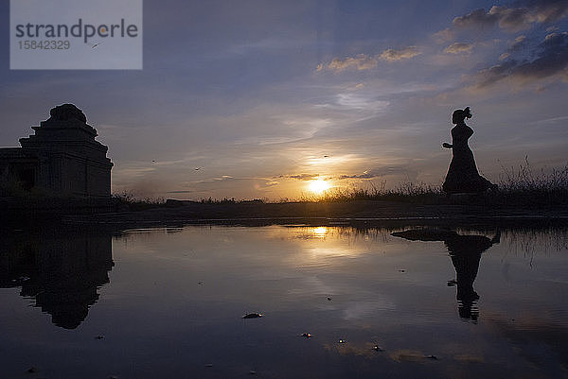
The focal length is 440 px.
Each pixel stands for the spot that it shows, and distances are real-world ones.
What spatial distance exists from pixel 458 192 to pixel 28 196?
55.8 ft

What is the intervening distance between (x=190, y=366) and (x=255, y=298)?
51.9 inches

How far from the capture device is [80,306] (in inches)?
120

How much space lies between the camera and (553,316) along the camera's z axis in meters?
2.66

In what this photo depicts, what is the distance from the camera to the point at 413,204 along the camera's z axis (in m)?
17.6

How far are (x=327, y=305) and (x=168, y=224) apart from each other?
11070 millimetres

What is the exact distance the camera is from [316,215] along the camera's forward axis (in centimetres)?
1702

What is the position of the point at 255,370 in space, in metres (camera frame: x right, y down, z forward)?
(-0.12, 0.77, 1.88)

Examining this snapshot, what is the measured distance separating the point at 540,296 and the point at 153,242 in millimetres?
5957

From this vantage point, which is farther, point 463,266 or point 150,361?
point 463,266

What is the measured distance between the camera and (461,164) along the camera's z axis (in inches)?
647

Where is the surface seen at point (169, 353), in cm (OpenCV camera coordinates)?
(-54, 79, 210)

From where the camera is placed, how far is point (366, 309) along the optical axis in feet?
9.39

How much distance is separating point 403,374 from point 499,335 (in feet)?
2.61

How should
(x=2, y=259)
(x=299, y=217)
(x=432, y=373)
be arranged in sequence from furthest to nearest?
1. (x=299, y=217)
2. (x=2, y=259)
3. (x=432, y=373)

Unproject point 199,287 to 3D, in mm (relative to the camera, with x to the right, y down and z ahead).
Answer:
(-704, 818, 3650)

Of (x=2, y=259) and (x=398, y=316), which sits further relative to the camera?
(x=2, y=259)

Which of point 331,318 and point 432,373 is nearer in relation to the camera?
point 432,373

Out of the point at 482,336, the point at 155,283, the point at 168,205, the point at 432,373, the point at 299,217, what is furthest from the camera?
the point at 168,205

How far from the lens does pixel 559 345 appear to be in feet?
6.99

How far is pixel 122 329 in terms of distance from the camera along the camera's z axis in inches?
98.3

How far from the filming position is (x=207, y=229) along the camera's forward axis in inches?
428

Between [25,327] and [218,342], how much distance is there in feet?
4.11
